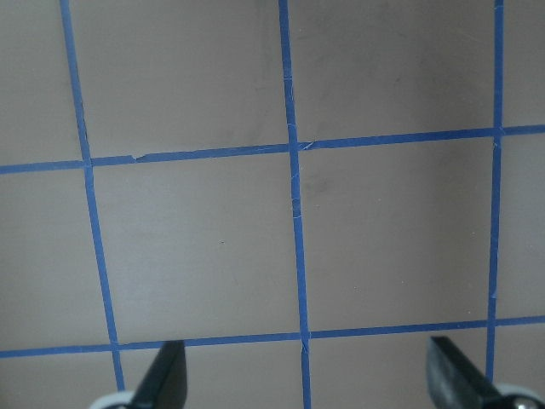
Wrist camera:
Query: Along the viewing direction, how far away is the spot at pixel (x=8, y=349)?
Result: 517 mm
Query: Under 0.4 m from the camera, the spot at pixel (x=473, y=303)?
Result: no
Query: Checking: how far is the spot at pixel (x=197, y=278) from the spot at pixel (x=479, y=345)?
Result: 370 mm
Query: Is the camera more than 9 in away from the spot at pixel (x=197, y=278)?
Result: yes
